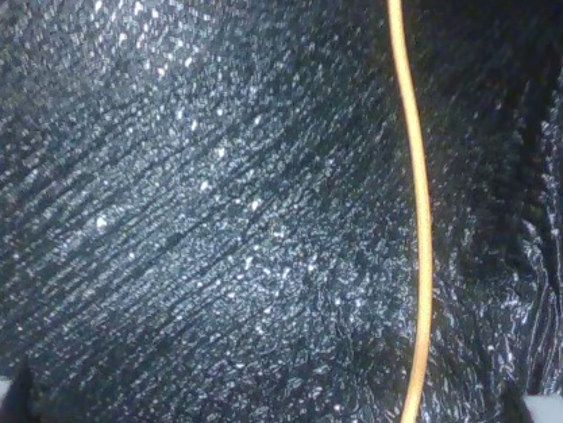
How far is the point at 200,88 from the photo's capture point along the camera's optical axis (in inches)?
16.34

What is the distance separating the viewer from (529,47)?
0.435 metres

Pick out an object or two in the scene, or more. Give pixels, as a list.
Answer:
- cable (413, 142)

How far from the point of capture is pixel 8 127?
40.2 centimetres

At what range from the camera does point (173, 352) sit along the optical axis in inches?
15.04

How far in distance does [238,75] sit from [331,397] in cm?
16.6

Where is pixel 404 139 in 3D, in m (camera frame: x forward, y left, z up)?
(0.415, -0.062, 0.036)

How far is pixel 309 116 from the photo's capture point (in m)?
0.416

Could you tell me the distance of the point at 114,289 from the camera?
0.387m

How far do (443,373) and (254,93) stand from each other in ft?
0.540

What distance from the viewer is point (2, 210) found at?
39.3 cm

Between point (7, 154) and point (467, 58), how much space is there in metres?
0.239

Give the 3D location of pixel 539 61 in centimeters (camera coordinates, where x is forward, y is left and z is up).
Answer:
(43.3, -13.5, 7.9)

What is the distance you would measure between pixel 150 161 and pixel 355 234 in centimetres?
10.7

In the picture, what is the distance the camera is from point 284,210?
40.2 centimetres
